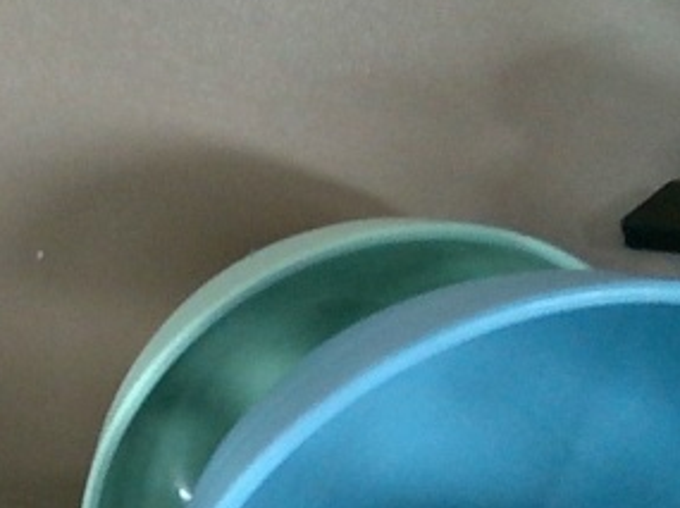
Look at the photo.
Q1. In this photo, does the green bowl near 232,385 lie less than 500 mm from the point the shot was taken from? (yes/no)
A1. Yes

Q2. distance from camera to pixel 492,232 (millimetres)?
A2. That's 197 mm.

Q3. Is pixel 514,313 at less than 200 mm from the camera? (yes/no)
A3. Yes

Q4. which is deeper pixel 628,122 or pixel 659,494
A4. I'd go with pixel 628,122.

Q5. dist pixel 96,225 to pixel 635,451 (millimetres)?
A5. I'd say 125 mm.

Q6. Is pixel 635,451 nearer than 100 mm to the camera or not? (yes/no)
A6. No

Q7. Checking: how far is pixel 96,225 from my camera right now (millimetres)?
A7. It's 211 mm away.

